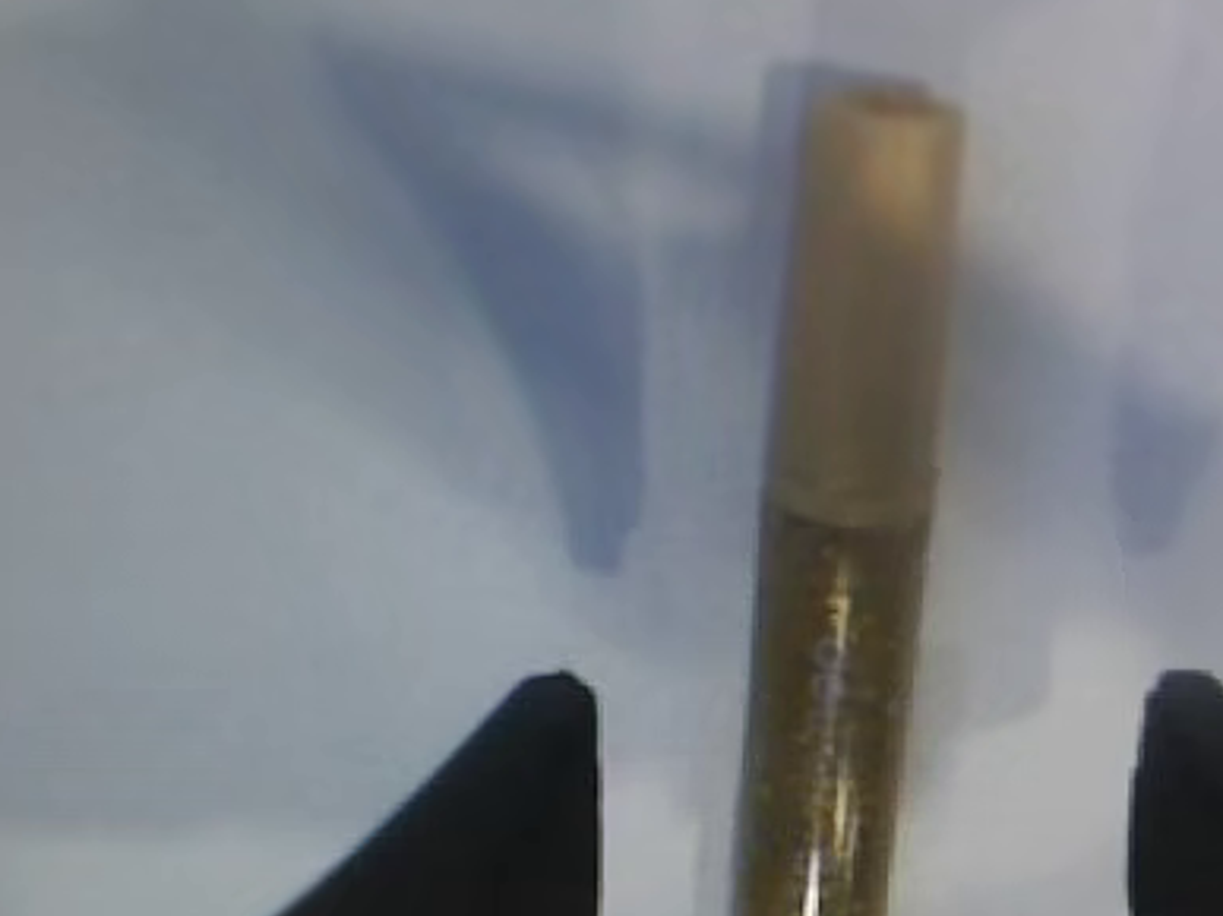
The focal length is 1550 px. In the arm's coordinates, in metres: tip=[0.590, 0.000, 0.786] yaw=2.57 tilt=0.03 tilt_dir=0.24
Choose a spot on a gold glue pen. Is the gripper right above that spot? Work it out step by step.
Gold glue pen: pixel (848, 506)
Where the gripper would land: (867, 737)
Offset right in the image: about -0.001 m
Offset up in the image: about 0.021 m
Image right, in the arm's axes = (cos(yaw), sin(yaw)) = (cos(2.57), sin(2.57)) = (-0.841, 0.541)
Image up, in the arm's axes = (-sin(yaw), cos(yaw)) = (-0.541, -0.841)
Move = offset right * image right + offset up * image up = -0.001 * (-0.841, 0.541) + 0.021 * (-0.541, -0.841) = (-0.011, -0.018) m
New position = tip + move = (0.590, 0.000) + (-0.011, -0.018) = (0.579, -0.018) m
Distance to move = sqrt((-0.011)^2 + (-0.018)^2) = 0.021 m
Lined up (within 0.02 m)? 0.021 >= 0.02, so no
